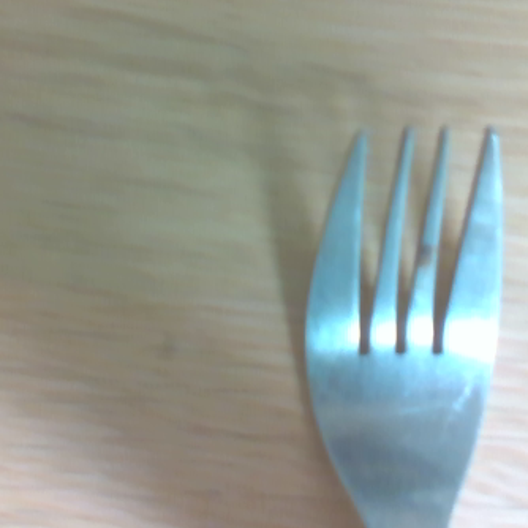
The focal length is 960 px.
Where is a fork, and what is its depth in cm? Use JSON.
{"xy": [399, 388], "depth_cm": 14.0}
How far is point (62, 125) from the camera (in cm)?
14.2
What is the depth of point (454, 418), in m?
0.140
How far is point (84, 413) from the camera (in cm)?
14.3
